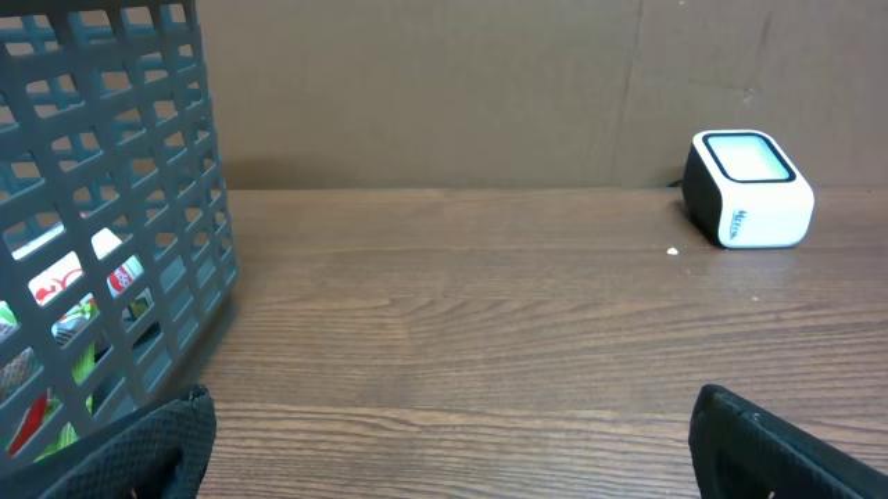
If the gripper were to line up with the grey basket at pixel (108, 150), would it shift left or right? Left.
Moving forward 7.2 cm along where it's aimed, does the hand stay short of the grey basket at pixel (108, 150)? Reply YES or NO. YES.
